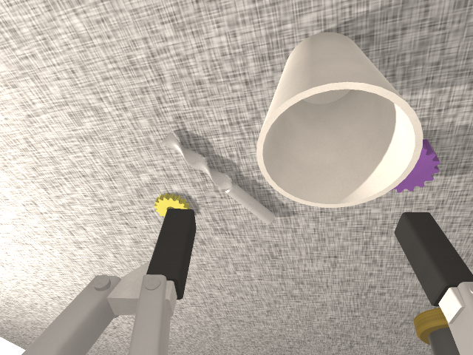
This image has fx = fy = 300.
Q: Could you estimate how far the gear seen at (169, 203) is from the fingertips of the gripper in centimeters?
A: Distance is 21.9 centimetres.
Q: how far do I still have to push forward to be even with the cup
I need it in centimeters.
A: The cup: 9.6 centimetres.
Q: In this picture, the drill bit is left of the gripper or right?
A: It's left for the drill bit.
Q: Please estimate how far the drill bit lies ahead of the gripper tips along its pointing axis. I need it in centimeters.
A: 13.8 centimetres or so.
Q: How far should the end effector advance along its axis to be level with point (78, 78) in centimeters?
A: 14.8 centimetres forward.
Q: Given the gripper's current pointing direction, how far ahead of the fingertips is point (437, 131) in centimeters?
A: 12.1 centimetres or so.
